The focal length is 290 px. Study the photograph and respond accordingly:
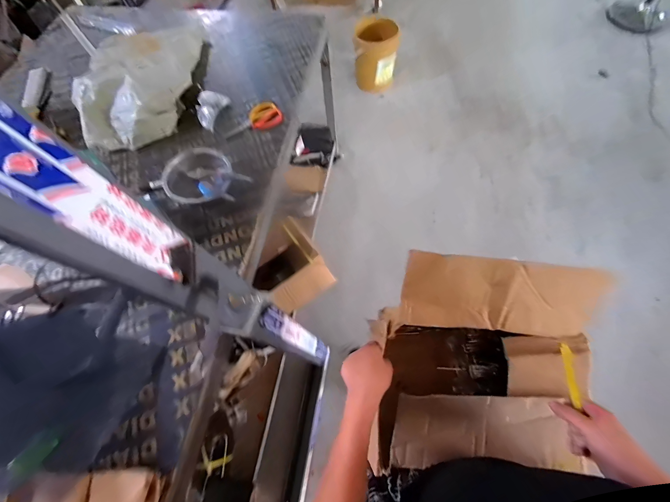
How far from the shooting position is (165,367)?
2.106 feet

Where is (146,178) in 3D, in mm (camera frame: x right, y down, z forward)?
(-579, -224, 887)

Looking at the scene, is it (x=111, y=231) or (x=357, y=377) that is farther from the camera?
(x=357, y=377)

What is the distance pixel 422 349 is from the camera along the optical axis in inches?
26.90

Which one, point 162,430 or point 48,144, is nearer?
point 48,144

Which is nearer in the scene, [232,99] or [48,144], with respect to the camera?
[48,144]

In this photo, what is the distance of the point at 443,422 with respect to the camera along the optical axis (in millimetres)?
497

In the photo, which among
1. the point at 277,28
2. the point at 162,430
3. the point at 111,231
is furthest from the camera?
the point at 277,28

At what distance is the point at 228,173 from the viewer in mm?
802

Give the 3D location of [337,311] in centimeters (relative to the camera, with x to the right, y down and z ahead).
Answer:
(1.3, 31.8, 152.3)

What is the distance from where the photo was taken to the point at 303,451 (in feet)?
3.816

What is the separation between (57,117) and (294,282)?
1.081 m

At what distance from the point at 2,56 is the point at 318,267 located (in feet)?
7.365

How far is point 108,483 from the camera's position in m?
0.528

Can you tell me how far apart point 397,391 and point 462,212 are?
5.102 ft

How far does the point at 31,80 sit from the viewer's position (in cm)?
104.8

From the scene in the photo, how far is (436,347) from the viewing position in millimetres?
684

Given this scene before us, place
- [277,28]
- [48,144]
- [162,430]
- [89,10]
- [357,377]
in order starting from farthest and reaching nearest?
1. [89,10]
2. [277,28]
3. [162,430]
4. [357,377]
5. [48,144]

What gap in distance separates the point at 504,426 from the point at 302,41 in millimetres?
1406

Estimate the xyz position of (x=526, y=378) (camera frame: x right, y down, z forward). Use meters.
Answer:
(0.353, 0.236, 0.533)

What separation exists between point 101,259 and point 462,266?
501mm

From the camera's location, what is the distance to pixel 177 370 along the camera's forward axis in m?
0.639

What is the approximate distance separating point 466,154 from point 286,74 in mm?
1318
